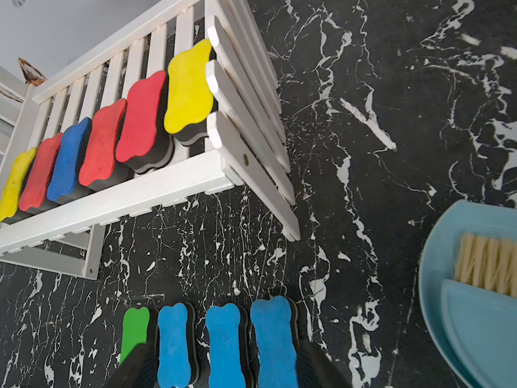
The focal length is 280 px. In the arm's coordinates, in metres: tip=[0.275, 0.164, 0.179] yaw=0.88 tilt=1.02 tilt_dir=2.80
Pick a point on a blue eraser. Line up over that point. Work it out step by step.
Blue eraser: pixel (272, 312)
Going straight down, the gripper lands at: (325, 352)
Offset right in the picture ≈ -0.036 m
Offset up in the picture ≈ 0.028 m
Picture right, in the arm's axes = (cos(yaw), sin(yaw)) = (cos(0.88), sin(0.88)) = (0.637, 0.771)
Picture up, in the arm's axes = (-sin(yaw), cos(yaw)) = (-0.771, 0.637)
Move = offset right × picture right + offset up × picture up = -0.036 × (0.637, 0.771) + 0.028 × (-0.771, 0.637) = (-0.045, -0.010) m
New position = tip + move = (0.275, 0.164) + (-0.045, -0.010) = (0.230, 0.154) m
Distance to move = √((-0.045)² + (-0.010)²) = 0.046 m
Lined up before moving (within 0.02 m)? 0.046 ≥ 0.02, so no
